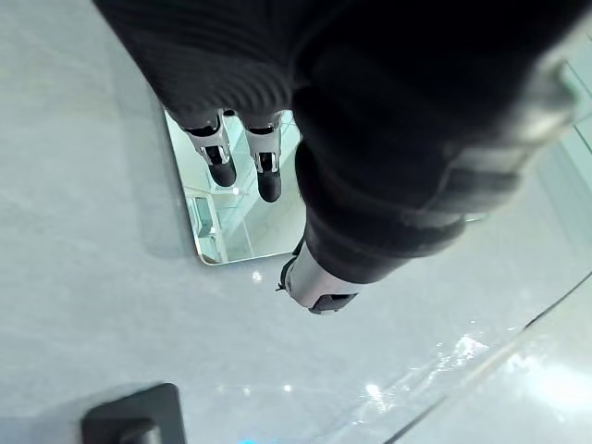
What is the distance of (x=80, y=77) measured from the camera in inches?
9.59

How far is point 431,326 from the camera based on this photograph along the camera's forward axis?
0.349 meters

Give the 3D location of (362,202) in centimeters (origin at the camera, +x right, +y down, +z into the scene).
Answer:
(1.4, -0.7, 6.8)

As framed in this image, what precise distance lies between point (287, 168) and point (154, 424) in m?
0.247

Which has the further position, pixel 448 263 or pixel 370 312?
pixel 448 263

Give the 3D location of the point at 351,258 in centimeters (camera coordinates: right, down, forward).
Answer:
(1.5, 0.9, 8.7)

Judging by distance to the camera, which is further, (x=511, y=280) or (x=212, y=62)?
(x=511, y=280)

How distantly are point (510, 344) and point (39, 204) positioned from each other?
1.878 ft

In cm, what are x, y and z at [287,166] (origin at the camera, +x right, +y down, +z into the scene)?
(-1.9, -7.2, 31.3)

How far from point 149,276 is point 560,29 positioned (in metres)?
0.244

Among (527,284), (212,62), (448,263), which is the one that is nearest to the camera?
(212,62)

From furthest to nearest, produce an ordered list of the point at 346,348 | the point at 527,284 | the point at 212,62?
1. the point at 527,284
2. the point at 346,348
3. the point at 212,62

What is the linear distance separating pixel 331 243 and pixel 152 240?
7.59 inches

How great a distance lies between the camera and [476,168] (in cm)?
5.8

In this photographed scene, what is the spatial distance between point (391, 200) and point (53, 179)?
0.252 meters

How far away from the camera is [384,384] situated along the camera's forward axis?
0.934 ft

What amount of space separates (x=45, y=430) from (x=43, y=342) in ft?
0.162

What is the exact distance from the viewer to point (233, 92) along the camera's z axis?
9.5 cm

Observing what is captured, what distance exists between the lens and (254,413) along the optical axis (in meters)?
0.216

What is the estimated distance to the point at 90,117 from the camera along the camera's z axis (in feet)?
0.774

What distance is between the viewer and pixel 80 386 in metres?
0.172

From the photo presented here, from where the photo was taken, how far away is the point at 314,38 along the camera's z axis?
2.43 inches
